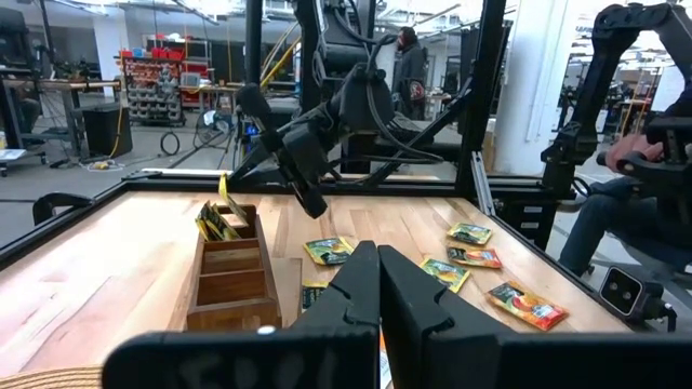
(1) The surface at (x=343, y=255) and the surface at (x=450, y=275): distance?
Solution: 14.6 cm
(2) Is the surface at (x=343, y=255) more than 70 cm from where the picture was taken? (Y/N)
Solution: N
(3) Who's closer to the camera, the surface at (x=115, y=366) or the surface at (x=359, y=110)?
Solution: The surface at (x=115, y=366)
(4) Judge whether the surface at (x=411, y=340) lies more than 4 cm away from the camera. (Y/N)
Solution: Y
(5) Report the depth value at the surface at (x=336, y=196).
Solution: 70.1 cm
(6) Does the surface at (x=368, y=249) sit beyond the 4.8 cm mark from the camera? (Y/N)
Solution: Y
